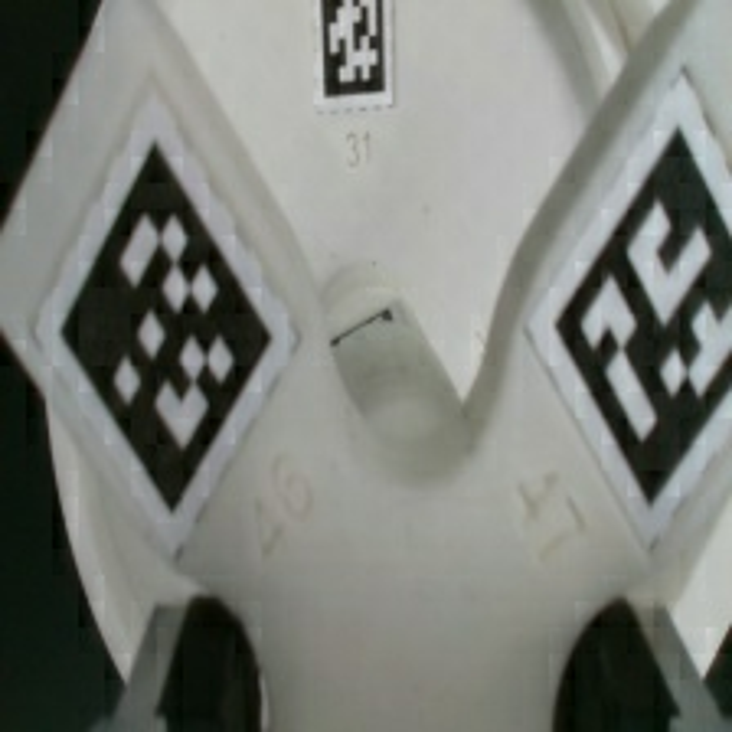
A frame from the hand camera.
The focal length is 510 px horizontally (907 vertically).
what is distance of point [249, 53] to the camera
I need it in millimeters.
165 mm or so.
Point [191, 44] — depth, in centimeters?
The camera is 16.3 cm from point [191, 44].
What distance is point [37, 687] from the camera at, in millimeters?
It's about 194 mm away.
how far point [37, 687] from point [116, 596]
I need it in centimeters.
Straight line: 4.6 cm.
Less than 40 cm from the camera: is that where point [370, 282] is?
Yes
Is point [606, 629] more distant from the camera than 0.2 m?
No
